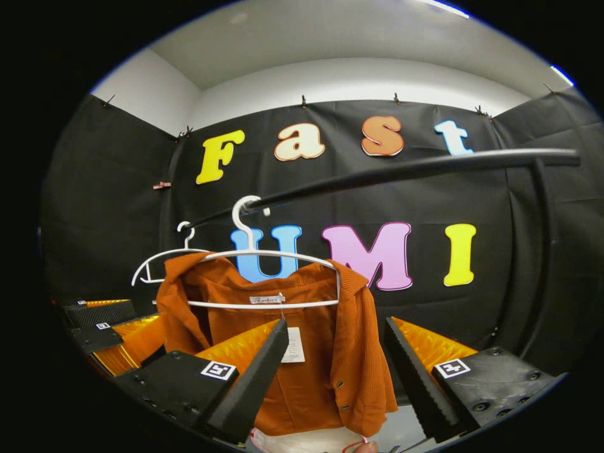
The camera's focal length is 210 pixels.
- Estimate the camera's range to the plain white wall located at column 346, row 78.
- ~106 cm
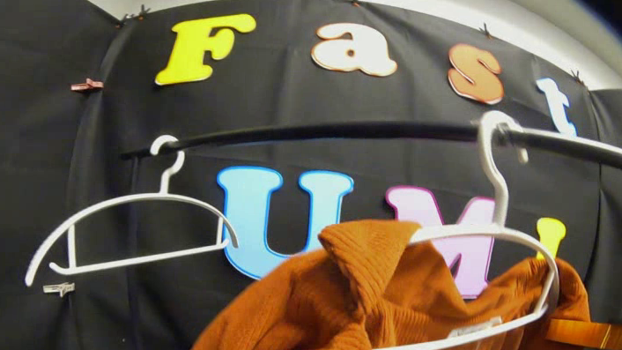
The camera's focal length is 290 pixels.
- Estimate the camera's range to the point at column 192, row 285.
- ~66 cm
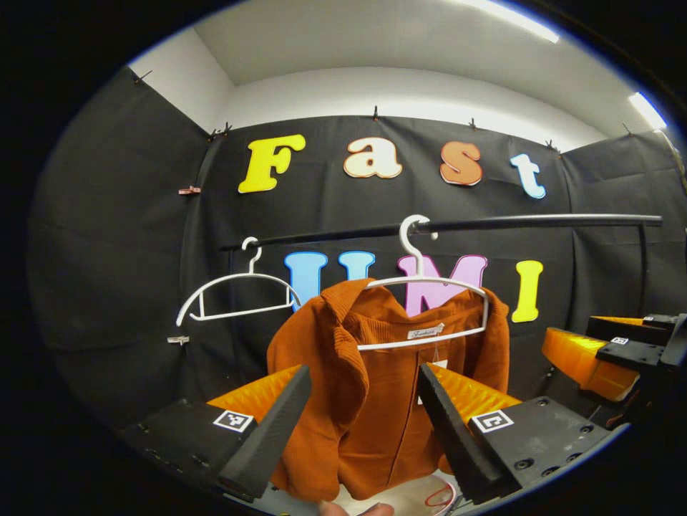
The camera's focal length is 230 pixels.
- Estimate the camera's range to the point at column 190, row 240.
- ~90 cm
